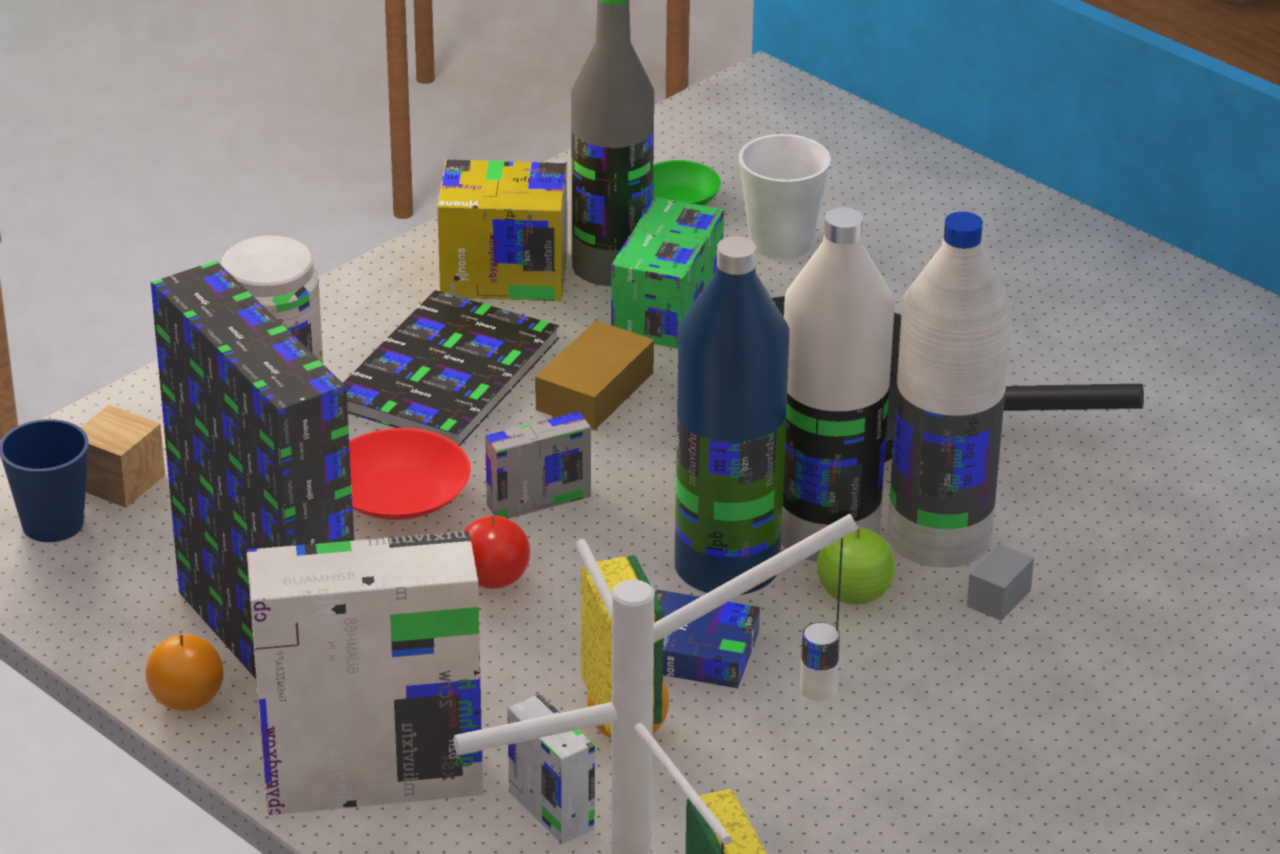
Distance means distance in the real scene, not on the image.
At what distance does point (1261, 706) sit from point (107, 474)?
974 mm

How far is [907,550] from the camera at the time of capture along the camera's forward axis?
109.02 inches

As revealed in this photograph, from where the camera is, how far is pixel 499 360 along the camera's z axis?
2.981 metres

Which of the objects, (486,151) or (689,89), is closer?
(689,89)

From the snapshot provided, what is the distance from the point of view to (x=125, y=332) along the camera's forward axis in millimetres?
4438

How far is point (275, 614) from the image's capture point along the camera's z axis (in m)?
2.401

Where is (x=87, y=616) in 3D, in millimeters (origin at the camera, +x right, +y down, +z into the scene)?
(-448, 154, 2703)

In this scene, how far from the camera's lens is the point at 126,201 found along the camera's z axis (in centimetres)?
470.6

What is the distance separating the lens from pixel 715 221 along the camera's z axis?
10.020 feet

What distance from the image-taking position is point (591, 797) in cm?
248.1

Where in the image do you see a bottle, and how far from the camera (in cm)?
[949,403], 266.8 cm

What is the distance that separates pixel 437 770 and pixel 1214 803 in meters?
0.590

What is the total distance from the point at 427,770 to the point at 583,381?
1.698 feet

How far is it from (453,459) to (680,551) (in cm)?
23.6

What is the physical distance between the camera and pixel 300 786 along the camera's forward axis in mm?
2499

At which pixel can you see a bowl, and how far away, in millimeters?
(685, 181), 3246 millimeters

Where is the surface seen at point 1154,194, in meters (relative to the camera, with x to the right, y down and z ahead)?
(0.488, -0.221, 3.161)

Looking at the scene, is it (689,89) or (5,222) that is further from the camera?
(5,222)

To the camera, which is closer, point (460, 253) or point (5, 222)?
point (460, 253)
